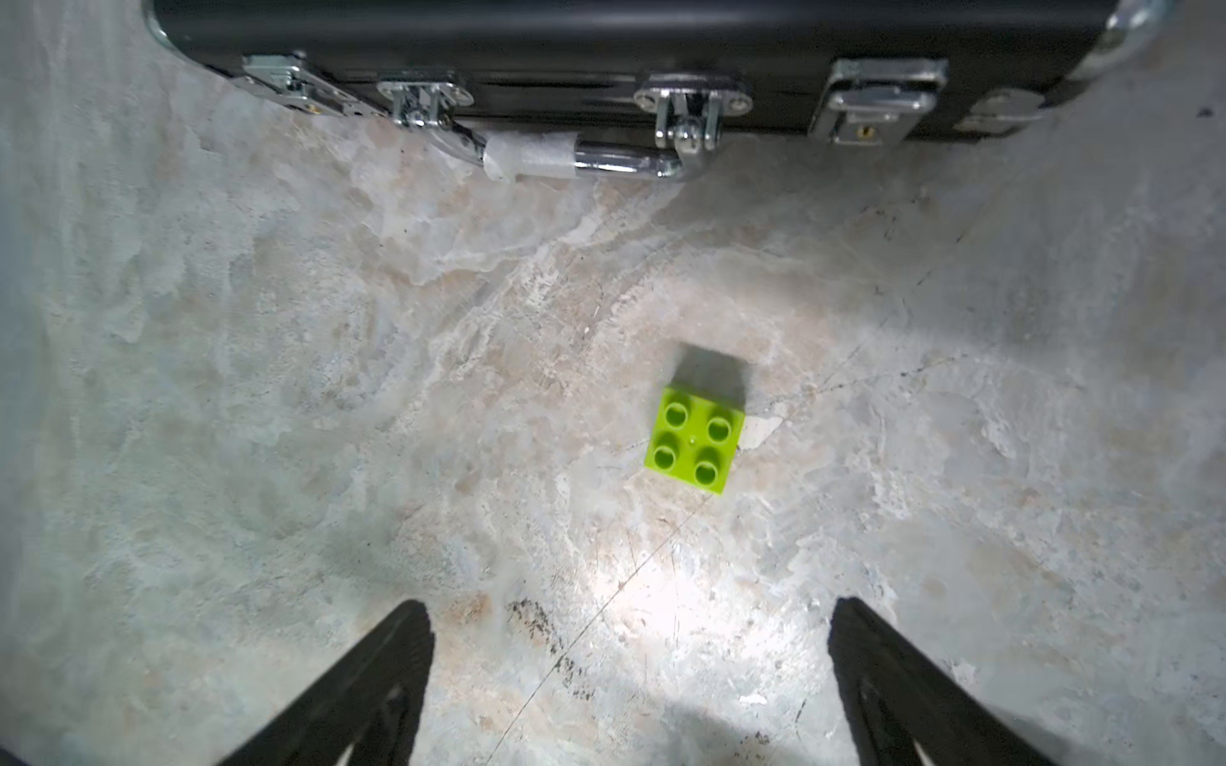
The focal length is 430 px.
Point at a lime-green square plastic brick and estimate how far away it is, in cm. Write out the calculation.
Pixel: (696, 432)
Opposite edges: (681, 480), (706, 399)
Apparent size = sqrt((706 - 681)^2 + (480 - 399)^2) = 85 px
Real size: about 3.0 cm
Distance from the camera = focal length * real size / apparent size = 430 * 3.0 / 85 = 15.2 cm
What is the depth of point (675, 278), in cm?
17.5
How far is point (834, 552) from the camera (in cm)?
17.2
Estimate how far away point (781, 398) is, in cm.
17.0
